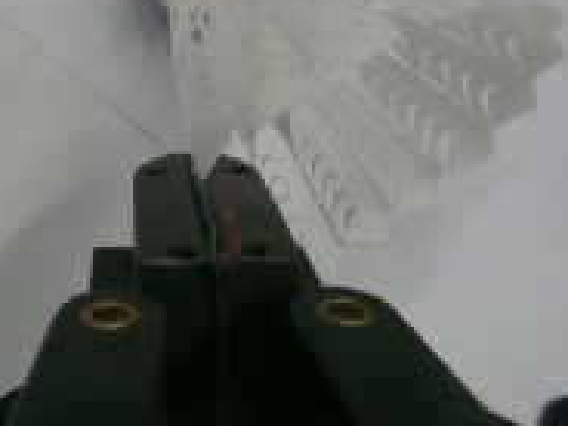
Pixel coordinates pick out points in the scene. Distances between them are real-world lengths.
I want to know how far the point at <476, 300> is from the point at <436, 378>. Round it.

3 inches

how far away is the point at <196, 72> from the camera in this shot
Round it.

5 inches

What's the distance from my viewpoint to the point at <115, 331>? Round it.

3 inches

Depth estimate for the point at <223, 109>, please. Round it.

4 inches

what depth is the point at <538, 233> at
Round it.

6 inches

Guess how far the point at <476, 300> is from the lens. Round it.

6 inches

